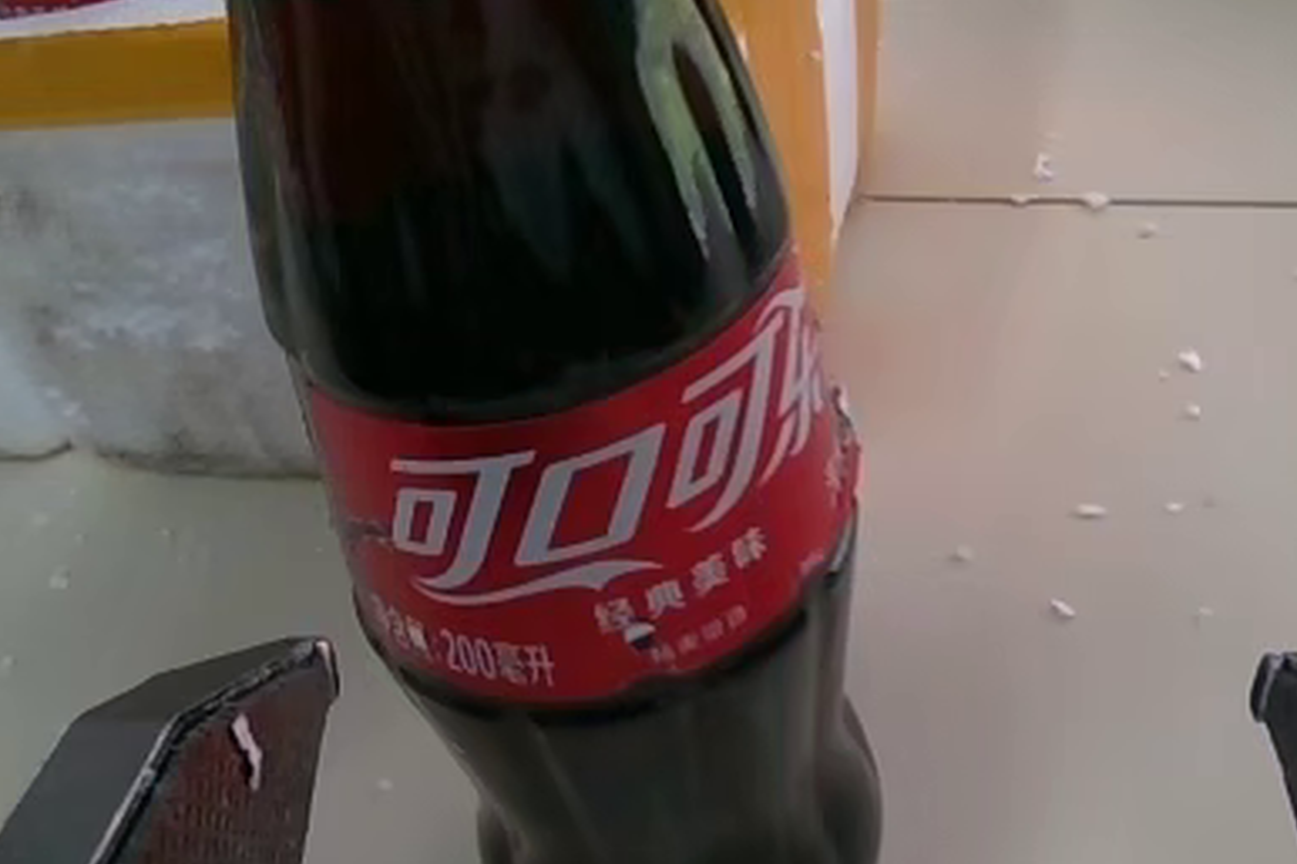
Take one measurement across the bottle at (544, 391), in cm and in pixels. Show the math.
Physical size ≈ 4.6 cm
Opposite edges: (322, 453), (811, 318)
Apparent size = sqrt((811 - 322)^2 + (453 - 318)^2) = 507 px
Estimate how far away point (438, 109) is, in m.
0.101
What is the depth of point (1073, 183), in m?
0.310
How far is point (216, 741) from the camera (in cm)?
8.0
